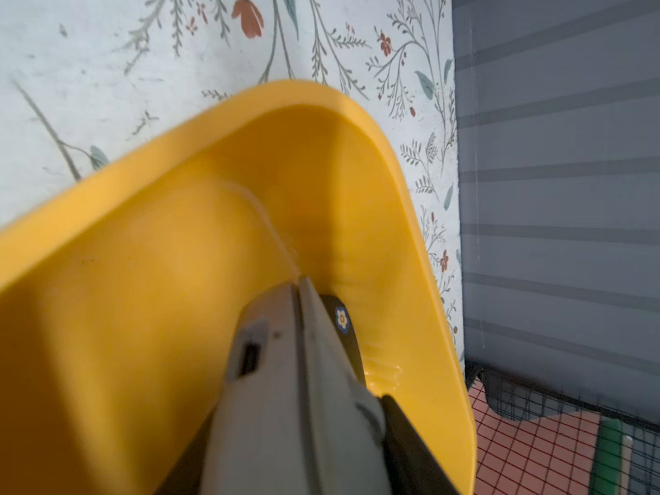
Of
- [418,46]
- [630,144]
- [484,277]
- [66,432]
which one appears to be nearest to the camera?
[66,432]

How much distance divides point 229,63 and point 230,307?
0.317 ft

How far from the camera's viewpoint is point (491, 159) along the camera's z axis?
33.1 centimetres

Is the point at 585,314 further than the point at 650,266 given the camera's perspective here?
Yes

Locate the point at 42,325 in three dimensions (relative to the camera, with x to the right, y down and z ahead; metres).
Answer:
(-0.082, 0.021, 0.084)

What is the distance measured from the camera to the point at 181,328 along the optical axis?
0.380ft

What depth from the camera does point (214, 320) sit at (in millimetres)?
125

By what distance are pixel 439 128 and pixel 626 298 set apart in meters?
0.21

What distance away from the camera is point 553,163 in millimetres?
299

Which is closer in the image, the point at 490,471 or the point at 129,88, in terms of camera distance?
the point at 129,88

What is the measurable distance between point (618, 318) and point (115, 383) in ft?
1.27

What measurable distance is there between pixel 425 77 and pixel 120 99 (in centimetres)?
23.2

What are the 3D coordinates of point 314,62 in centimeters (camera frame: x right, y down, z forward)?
(-0.9, -9.3, 16.3)

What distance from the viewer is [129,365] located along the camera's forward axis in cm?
10.3

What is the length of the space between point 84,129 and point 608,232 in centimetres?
37.6

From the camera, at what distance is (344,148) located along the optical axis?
0.279 feet

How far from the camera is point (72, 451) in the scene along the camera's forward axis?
92 mm

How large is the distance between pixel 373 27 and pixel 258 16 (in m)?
0.10

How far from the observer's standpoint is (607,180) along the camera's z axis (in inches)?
11.03

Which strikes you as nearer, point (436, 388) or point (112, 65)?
point (112, 65)

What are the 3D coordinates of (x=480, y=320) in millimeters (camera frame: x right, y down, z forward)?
(174, 79, 382)

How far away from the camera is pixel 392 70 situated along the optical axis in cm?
22.0

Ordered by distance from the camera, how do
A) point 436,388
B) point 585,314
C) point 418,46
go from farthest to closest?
point 585,314
point 418,46
point 436,388
